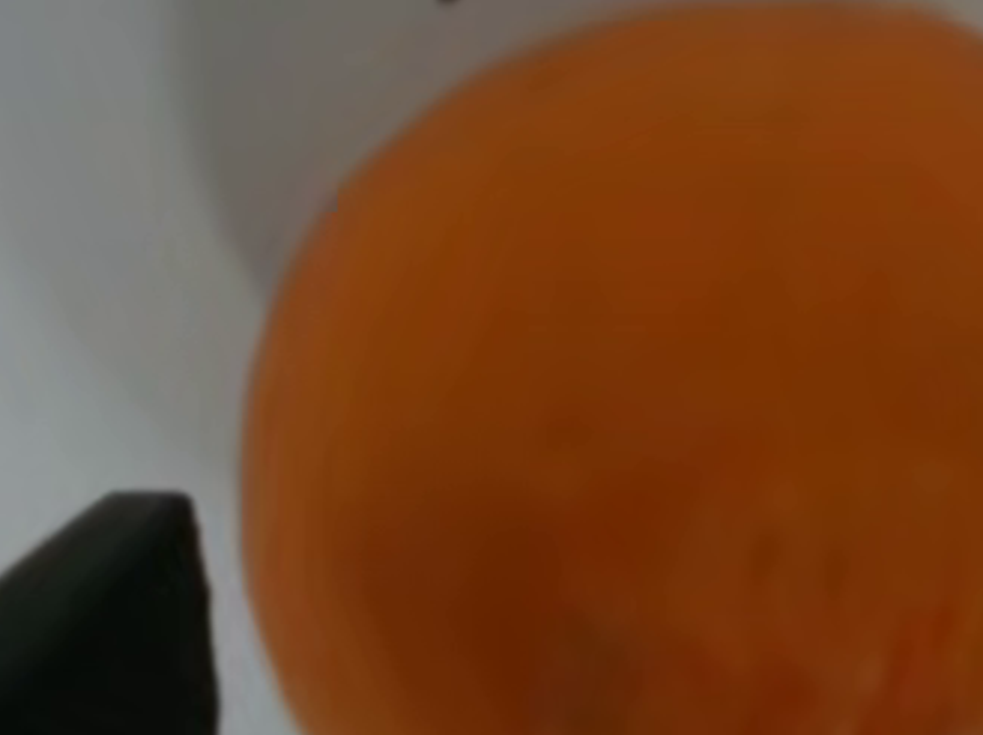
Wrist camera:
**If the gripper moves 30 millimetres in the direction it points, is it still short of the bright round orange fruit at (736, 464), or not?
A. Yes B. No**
B

